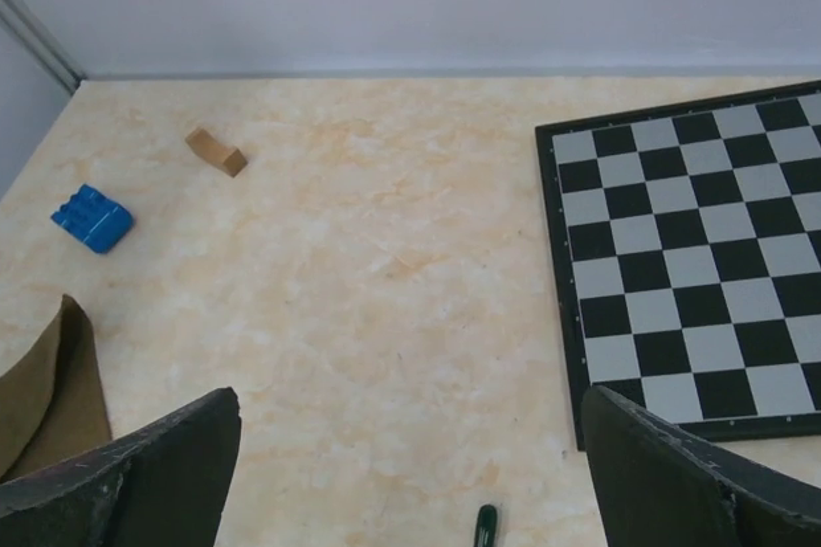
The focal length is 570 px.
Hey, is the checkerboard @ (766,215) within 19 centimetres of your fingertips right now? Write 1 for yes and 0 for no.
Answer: 0
